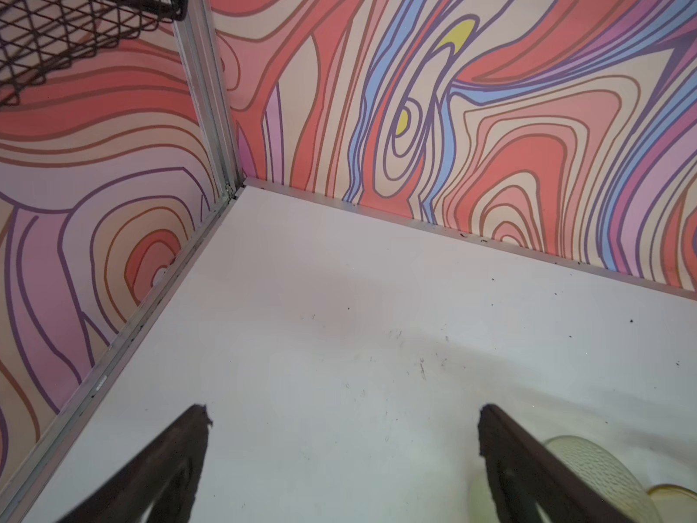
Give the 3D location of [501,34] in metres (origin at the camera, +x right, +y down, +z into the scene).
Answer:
(0.161, -0.225, 0.309)

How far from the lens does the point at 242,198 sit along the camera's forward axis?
0.448m

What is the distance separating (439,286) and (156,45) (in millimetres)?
422

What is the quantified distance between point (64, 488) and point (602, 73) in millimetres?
631

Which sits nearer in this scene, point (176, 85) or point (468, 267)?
point (176, 85)

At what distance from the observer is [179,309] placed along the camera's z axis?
0.336m

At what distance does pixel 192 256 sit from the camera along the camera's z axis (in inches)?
15.77

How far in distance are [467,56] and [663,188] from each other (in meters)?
0.300

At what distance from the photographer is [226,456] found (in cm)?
26.5

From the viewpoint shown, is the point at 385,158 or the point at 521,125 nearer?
the point at 521,125

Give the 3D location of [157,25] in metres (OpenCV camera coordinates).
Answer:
(-0.200, -0.230, 0.296)

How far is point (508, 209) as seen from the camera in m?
0.444

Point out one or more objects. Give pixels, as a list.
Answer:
- frosted green glass [600,470]

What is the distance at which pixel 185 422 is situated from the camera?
0.083 metres

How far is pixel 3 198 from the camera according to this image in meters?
0.211

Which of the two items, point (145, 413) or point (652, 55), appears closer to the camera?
point (145, 413)

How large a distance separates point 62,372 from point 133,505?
1.075 ft

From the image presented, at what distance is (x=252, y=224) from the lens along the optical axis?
1.382 ft
